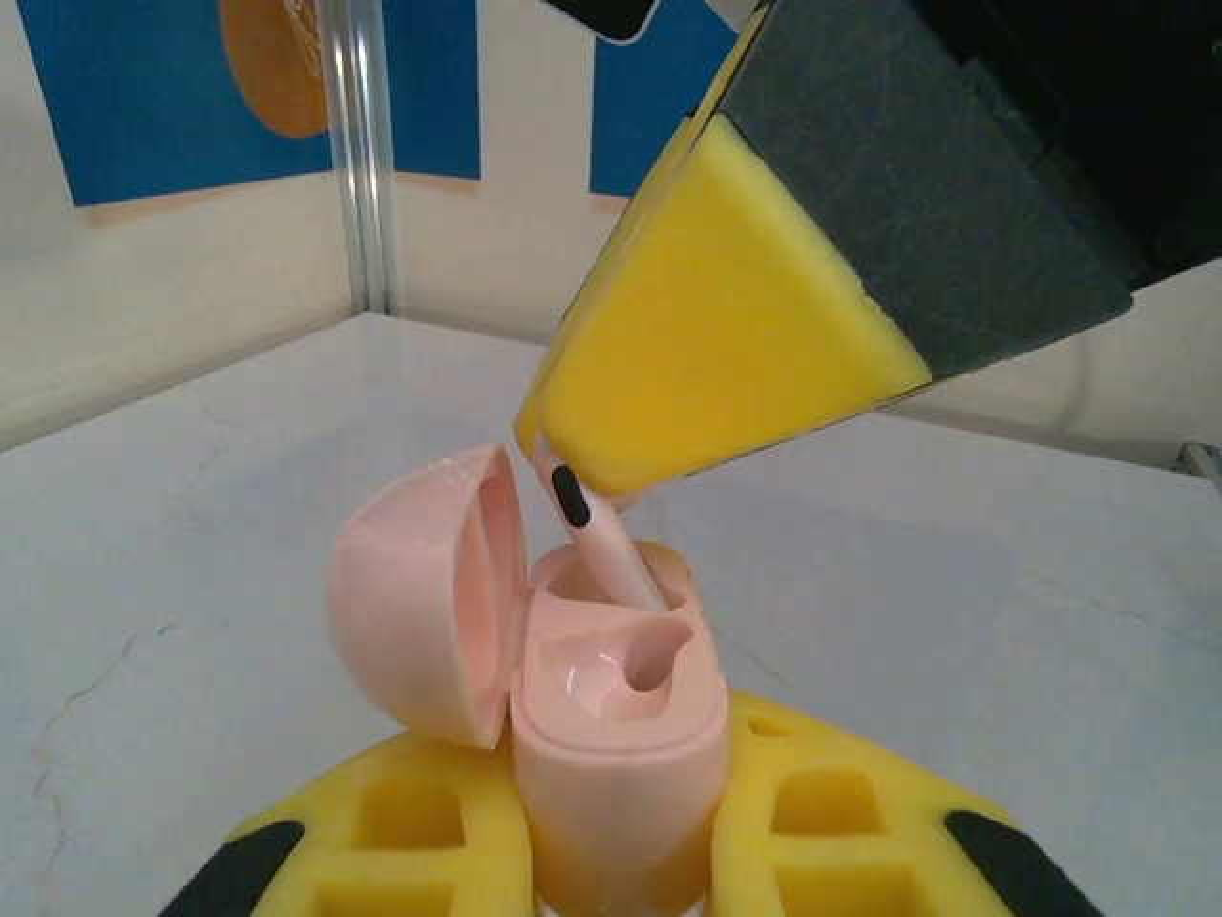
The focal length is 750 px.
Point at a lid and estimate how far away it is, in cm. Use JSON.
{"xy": [426, 577], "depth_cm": 6.2}
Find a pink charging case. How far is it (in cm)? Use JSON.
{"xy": [443, 629], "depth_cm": 6.1}
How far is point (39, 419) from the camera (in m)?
0.504
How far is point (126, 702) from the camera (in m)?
0.291
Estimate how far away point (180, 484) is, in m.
0.435
